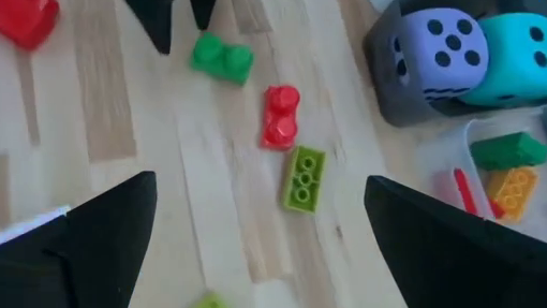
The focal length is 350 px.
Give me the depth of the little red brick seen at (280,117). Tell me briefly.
The z-distance from the camera to the little red brick seen at (280,117) is 34.7 cm.
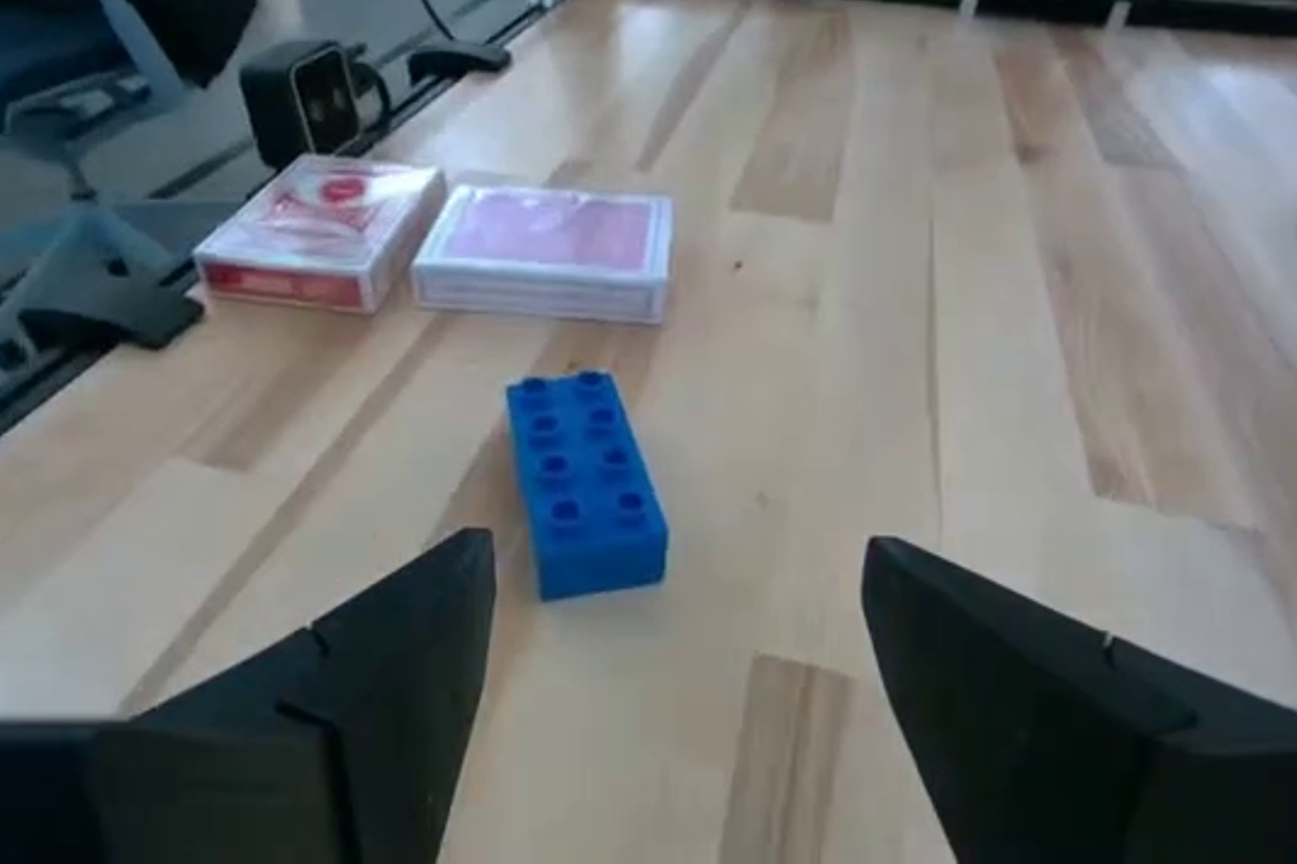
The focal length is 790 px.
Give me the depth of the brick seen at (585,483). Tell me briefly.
The z-distance from the camera to the brick seen at (585,483) is 20.1 cm.
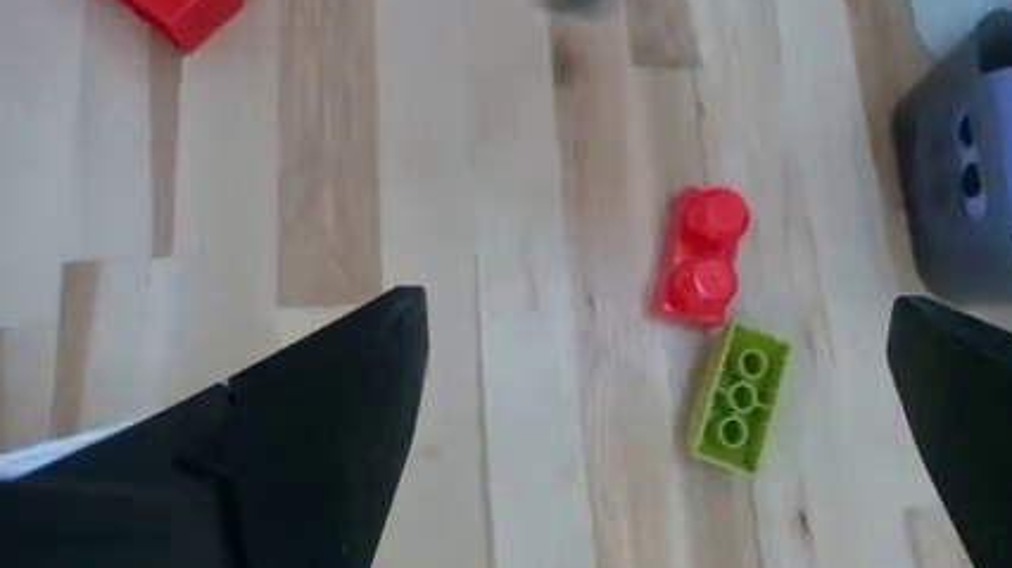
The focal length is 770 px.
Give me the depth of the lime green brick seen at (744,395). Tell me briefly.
The z-distance from the camera to the lime green brick seen at (744,395) is 35.9 cm.
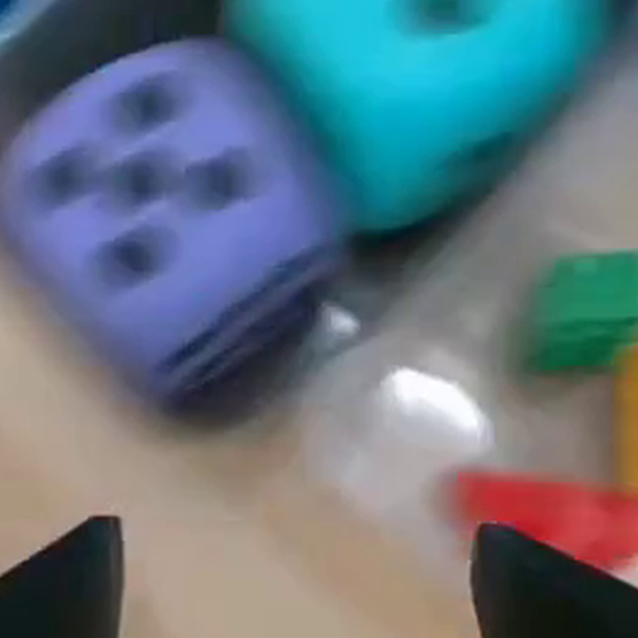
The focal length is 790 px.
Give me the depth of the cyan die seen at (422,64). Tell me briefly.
The z-distance from the camera to the cyan die seen at (422,64) is 21.6 cm.
